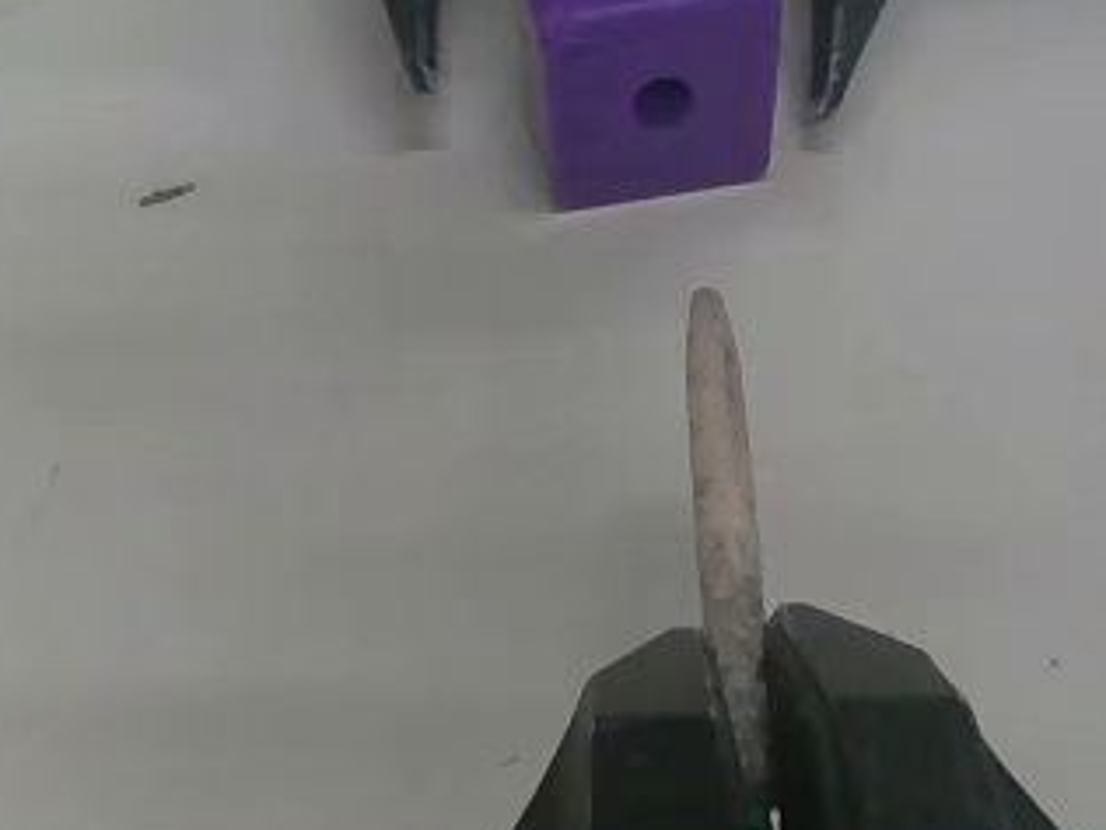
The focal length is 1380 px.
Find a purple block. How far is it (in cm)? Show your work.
Pixel: (656, 1)
Edges: (539, 52), (778, 15)
Size in pixels = sqrt((778 - 539)^2 + (52 - 15)^2) = 242 px
Physical size ≈ 2.8 cm
Distance from the camera = focal length * physical size / size in pixels = 1380 * 2.8 / 242 = 16.0 cm
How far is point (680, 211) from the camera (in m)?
0.174
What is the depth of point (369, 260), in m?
0.170
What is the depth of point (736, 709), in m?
0.093
